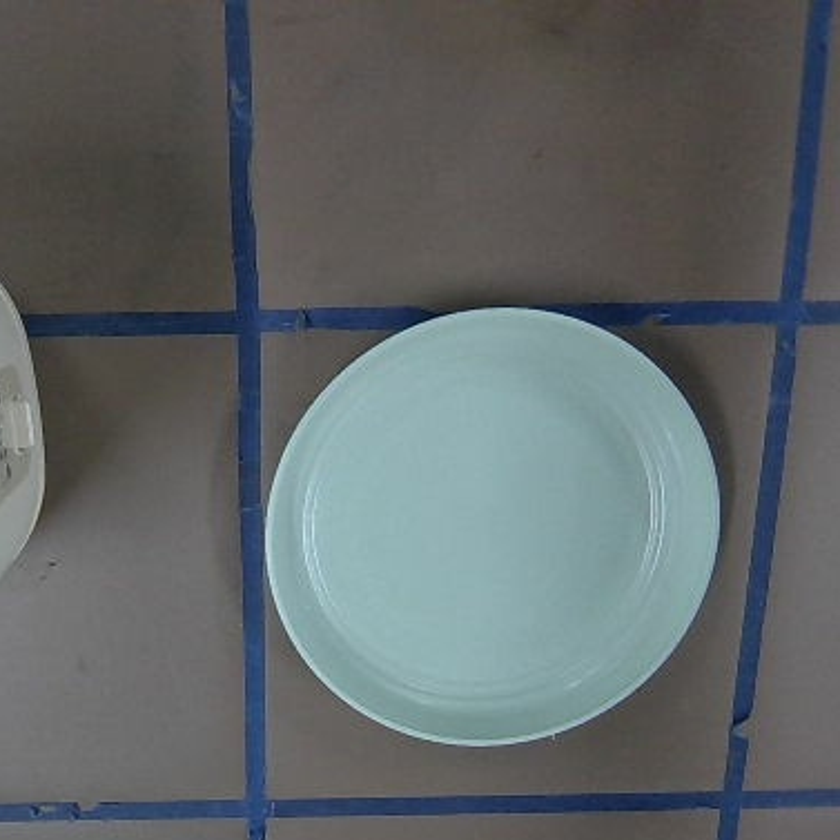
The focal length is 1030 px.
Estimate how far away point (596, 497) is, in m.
0.466
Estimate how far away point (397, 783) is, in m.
0.513
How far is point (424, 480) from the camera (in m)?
0.463
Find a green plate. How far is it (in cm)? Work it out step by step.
Position in the image: (493, 502)
Endpoints: (268, 528), (718, 528)
Apparent span = 718 − 268 = 450 px
True span ≈ 20.2 cm
Distance = focal length × true span / apparent span = 1030 × 20.2 / 450 = 46.2 cm
